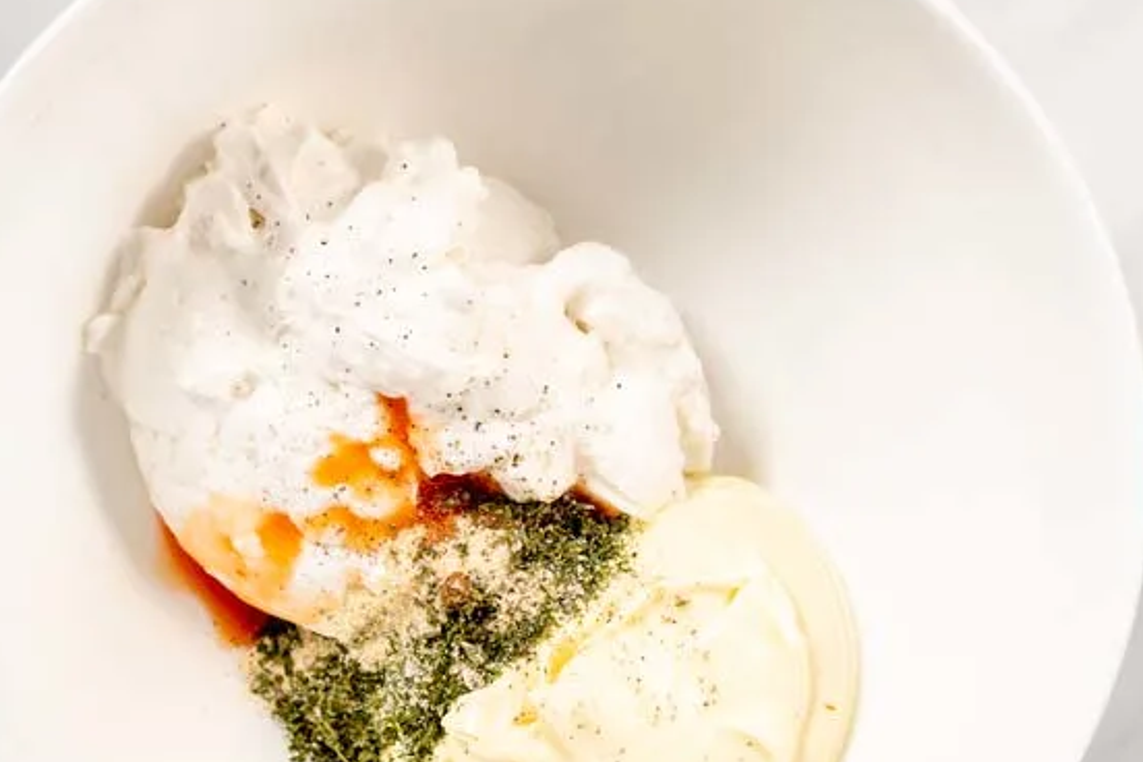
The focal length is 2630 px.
* **est. distance the white ceramic bowl at [802, 324] to the green herb pile at [440, 632] (cm):** 9.2
* **straight-line distance the point at [916, 634] to the creamy white dollop at [382, 359] (cm):** 11.2
* **distance from camera to the pale yellow dollop at [651, 719] (cm):** 47.3
